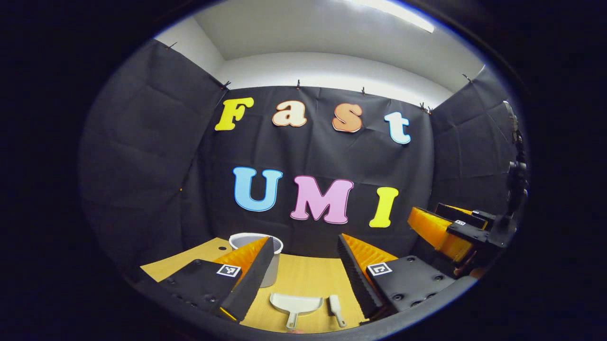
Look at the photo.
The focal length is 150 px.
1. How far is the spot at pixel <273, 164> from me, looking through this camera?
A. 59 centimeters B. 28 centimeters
A. 59 centimeters
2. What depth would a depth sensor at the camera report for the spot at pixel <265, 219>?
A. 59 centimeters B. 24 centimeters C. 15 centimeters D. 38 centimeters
A. 59 centimeters
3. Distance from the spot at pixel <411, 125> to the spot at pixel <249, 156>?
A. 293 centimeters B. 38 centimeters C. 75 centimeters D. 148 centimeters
C. 75 centimeters
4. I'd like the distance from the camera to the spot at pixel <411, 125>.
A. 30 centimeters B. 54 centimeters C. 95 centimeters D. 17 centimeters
B. 54 centimeters
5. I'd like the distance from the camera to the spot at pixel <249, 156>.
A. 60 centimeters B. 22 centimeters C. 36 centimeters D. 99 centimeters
A. 60 centimeters
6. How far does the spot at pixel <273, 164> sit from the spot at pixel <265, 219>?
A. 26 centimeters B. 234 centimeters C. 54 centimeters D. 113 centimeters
A. 26 centimeters
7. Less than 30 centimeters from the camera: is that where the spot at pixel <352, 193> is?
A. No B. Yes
A. No
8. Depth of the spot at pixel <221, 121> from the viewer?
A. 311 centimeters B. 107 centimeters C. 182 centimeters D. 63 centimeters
D. 63 centimeters
